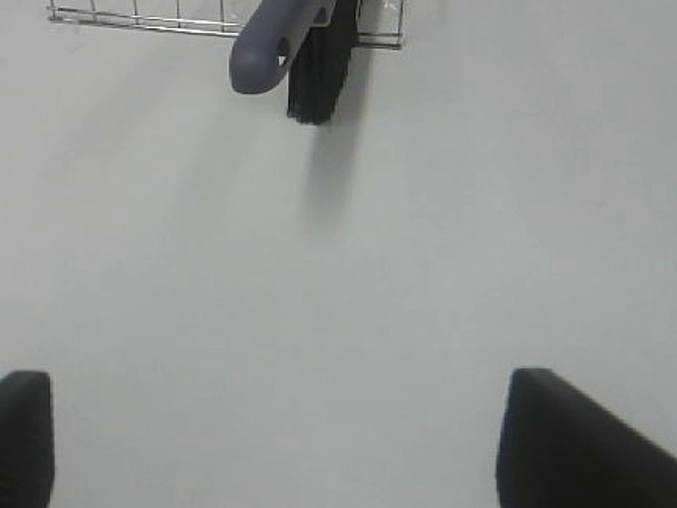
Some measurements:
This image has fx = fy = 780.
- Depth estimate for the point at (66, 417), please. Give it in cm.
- Estimated at 39 cm.
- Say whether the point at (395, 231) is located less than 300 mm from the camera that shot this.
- No.
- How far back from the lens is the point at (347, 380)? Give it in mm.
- 420 mm, roughly.
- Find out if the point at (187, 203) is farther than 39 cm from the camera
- Yes.
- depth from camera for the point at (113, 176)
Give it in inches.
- Maybe 20 in.
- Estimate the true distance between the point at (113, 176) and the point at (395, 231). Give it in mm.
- About 191 mm, straight-line.
